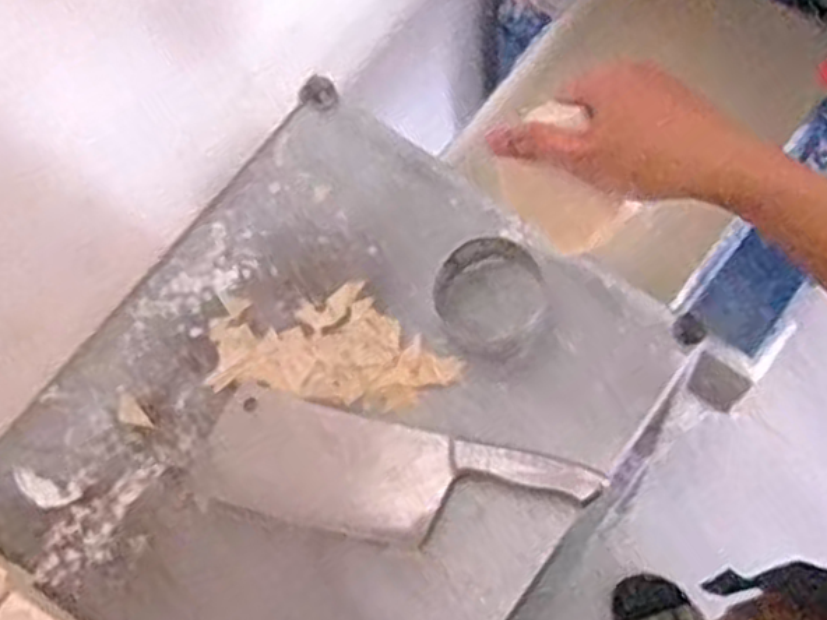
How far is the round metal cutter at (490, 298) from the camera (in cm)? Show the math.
Opposite edges: (490, 237), (490, 359)
True size across the view ≈ 9.3 cm
Size in pixels = 359 - 237 = 122 px
Focal length ≈ 1030 px
Distance = focal length × true size / size in pixels = 1030 × 9.3 / 122 = 78.5 cm
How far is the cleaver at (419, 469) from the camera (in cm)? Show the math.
Opposite edges: (219, 414), (593, 500)
True size across the view ≈ 27.7 cm
Size in pixels = √((593 - 219)² + (500 - 414)²) = 384 px
Distance = focal length × true size / size in pixels = 1030 × 27.7 / 384 = 74.3 cm
